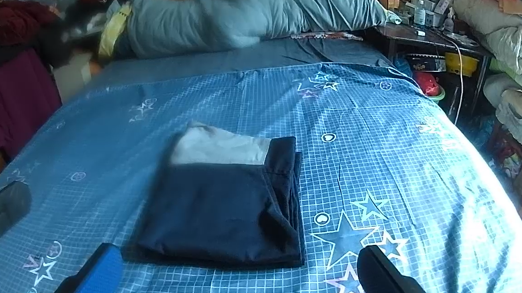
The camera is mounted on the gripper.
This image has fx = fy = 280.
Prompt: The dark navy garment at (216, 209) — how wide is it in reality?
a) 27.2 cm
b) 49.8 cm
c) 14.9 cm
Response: a

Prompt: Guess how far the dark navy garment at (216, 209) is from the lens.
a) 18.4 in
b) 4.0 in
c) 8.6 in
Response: a

